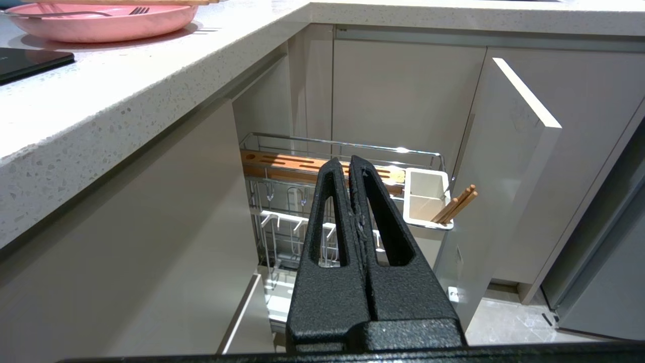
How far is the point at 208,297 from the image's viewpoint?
43.7 cm

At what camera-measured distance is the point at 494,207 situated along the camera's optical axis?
0.49m

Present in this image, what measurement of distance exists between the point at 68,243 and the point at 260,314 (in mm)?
498

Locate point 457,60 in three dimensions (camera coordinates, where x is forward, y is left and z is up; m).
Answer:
(0.668, -0.280, 0.261)

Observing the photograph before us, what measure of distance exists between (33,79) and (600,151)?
3.109ft

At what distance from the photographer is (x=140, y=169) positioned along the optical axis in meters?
0.28

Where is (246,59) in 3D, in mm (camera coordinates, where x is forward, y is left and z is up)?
(395, 90, 154)

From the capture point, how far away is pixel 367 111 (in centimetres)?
78.0

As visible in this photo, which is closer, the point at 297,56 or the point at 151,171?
the point at 151,171

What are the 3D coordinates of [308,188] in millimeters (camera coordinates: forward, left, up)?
(668, 26, -3)

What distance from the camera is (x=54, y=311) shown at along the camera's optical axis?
0.22m

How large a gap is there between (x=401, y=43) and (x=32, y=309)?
69.2 cm

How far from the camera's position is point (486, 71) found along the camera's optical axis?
0.67m

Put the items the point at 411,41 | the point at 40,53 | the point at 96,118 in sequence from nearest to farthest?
the point at 96,118
the point at 40,53
the point at 411,41

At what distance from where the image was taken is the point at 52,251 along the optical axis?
213mm

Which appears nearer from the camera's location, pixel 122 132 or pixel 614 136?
pixel 122 132

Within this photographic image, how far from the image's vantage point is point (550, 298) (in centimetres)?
100.2

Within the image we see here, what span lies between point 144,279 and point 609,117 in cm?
86.6

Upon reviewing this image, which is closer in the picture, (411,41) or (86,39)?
(86,39)

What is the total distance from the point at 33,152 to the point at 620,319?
124.5cm

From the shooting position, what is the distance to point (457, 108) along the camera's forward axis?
0.73 m

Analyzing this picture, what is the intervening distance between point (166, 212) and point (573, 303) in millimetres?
1062

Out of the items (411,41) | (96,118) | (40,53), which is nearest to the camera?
(96,118)
